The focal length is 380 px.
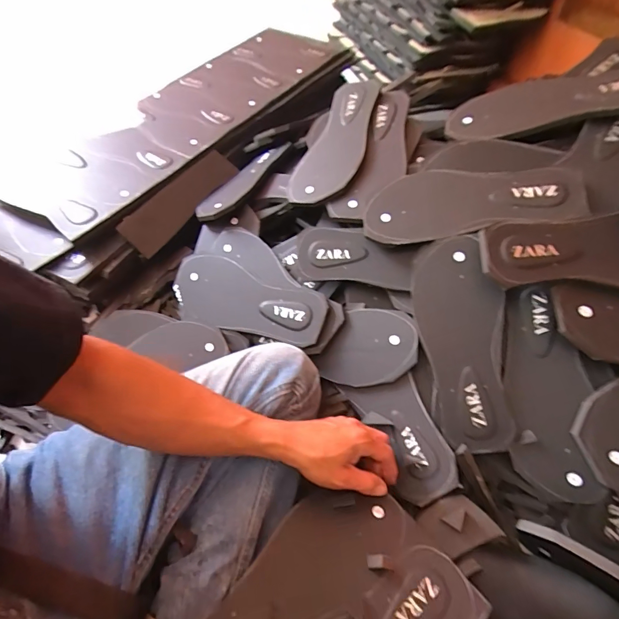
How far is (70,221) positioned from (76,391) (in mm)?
393

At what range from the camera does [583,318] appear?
0.40 m

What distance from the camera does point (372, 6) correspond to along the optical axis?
96.5 centimetres

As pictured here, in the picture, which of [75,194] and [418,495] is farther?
[75,194]

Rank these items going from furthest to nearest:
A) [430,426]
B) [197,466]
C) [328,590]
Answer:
[430,426], [197,466], [328,590]

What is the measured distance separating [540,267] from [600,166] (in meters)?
0.17

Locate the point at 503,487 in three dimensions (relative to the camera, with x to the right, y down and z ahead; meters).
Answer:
(0.231, 0.212, 0.454)

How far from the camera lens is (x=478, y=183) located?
18.65 inches

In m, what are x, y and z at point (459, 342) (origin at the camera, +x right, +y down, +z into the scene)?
(0.178, 0.039, 0.453)

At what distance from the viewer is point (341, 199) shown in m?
0.54

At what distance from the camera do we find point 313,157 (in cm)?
58.6

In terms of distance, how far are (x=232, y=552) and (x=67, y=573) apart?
0.475 ft

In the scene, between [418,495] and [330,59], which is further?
[330,59]

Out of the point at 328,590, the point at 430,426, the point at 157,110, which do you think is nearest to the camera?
the point at 328,590

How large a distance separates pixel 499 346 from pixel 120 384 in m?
0.40

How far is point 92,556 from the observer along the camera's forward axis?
0.35 metres

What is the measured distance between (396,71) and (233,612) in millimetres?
1142

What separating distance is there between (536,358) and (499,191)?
0.20m

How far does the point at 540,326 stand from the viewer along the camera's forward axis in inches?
17.13

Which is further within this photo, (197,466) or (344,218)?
(344,218)

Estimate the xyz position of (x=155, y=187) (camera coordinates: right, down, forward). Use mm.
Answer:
(-256, -203, 634)

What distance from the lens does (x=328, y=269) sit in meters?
0.53

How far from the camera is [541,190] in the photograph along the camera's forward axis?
447mm
